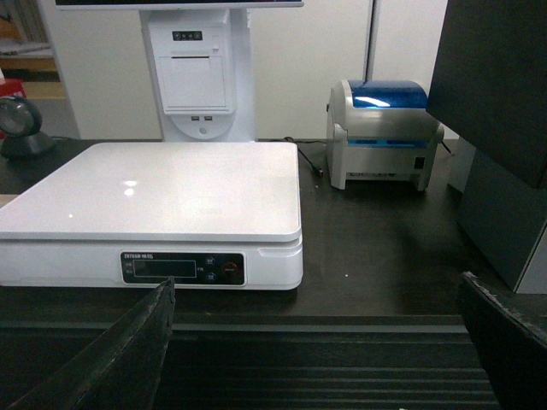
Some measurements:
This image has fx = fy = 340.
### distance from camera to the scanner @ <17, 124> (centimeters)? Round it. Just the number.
76

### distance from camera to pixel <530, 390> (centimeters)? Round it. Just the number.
7

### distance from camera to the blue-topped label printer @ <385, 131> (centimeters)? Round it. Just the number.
57

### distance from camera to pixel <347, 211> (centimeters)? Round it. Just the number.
57

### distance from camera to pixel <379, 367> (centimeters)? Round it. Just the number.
43

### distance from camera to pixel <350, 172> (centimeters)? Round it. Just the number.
61

